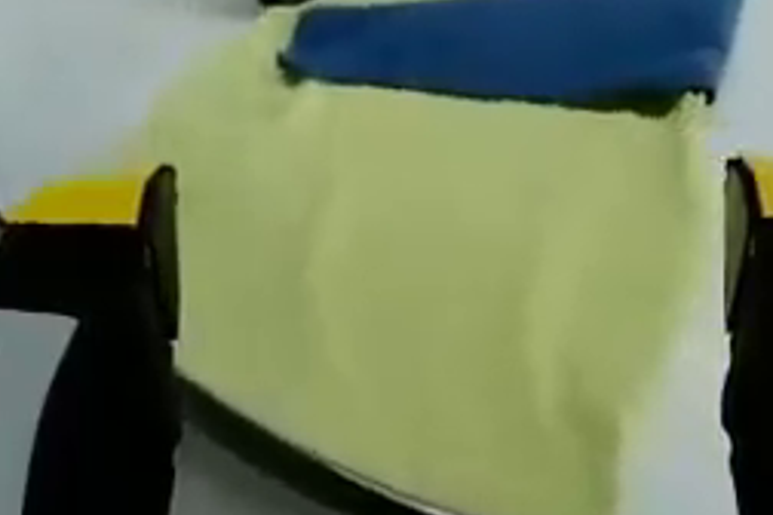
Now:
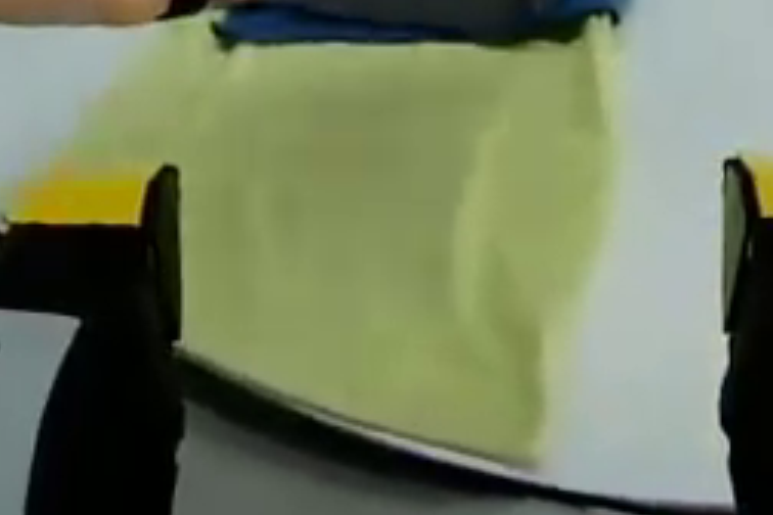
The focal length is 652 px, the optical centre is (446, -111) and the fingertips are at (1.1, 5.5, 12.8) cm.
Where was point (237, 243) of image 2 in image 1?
[294, 301]
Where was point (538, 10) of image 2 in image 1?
[625, 77]
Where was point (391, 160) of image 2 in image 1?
[462, 223]
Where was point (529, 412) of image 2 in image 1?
[603, 499]
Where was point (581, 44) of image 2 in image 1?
[672, 120]
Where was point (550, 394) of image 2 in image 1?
[626, 482]
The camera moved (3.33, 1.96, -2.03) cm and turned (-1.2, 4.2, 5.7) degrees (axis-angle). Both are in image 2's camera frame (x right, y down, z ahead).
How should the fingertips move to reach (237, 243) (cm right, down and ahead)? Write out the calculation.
Same point in image 1: (294, 301)
Lens distortion: too large to triangulate
Depth by eye ≈ 28.5 cm
Right of the camera ≈ -10.7 cm
Down from the camera ≈ 18.1 cm
From the fingertips = (right, down, depth) − fingertips = (-10.7, 18.1, 28.5) − (1.1, 5.5, 12.8) = (-11.8, 12.6, 15.7) cm
Would the fingertips close on that exact spot? no
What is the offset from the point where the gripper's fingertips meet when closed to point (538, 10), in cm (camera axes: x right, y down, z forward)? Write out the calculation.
Same point in image 1: (625, 77)
Lens distortion: too large to triangulate
Depth by eye ≈ 38.8 cm
Right of the camera ≈ 5.6 cm
Down from the camera ≈ 7.4 cm
From the fingertips = (right, down, depth) − fingertips = (5.6, 7.4, 38.8) − (1.1, 5.5, 12.8) = (4.5, 1.9, 26.0) cm
Would the fingertips close on that exact spot? no
